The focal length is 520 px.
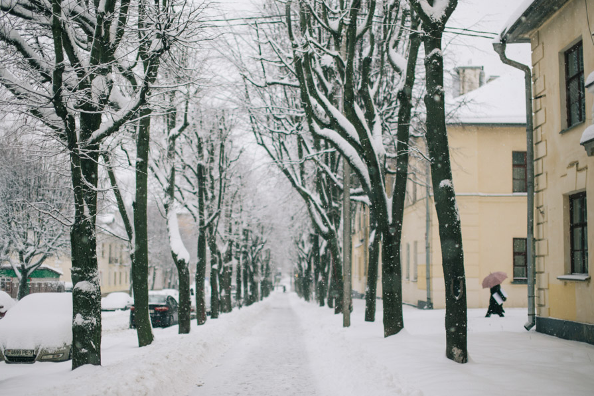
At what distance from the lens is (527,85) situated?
13836mm

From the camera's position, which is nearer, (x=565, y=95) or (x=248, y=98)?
(x=565, y=95)

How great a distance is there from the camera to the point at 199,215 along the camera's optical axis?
813 inches

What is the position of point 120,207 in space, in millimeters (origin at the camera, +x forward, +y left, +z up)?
(14777, 4981, -281)

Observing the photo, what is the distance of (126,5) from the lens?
364 inches

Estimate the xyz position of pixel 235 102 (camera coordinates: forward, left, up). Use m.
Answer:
(18.98, 2.24, 3.46)

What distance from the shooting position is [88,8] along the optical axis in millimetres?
9644

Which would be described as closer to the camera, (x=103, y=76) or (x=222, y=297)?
(x=103, y=76)

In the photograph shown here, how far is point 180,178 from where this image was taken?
2930cm

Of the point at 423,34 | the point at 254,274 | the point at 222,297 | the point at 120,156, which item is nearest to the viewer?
the point at 423,34

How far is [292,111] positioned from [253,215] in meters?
23.4

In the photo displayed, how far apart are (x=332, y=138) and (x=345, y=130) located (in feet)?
2.81

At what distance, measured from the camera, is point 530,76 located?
14.0 m

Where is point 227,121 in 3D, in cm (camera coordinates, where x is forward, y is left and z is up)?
(2320, 306, 338)

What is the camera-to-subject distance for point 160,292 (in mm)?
27008

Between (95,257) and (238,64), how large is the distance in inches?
410

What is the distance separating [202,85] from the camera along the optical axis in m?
10.9

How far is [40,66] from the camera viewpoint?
9053 mm

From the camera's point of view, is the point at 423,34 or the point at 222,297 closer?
the point at 423,34

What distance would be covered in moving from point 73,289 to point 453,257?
252 inches

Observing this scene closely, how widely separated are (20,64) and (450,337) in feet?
28.1

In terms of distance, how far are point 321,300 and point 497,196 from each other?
1229cm

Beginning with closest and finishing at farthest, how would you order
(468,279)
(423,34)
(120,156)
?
(423,34), (120,156), (468,279)
